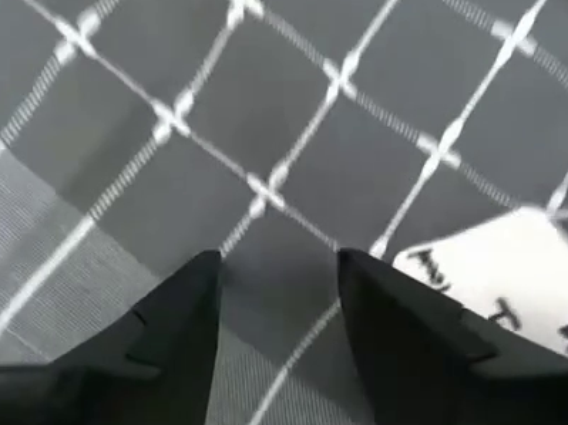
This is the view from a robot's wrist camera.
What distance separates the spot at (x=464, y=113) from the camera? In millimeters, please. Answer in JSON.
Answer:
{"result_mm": 126}
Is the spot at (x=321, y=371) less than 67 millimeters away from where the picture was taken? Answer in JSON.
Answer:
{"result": false}
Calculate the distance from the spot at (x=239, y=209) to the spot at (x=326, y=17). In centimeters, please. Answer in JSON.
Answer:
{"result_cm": 5.6}
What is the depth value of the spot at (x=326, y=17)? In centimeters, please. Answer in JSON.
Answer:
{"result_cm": 12.1}
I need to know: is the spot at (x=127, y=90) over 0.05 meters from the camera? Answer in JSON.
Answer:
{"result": true}
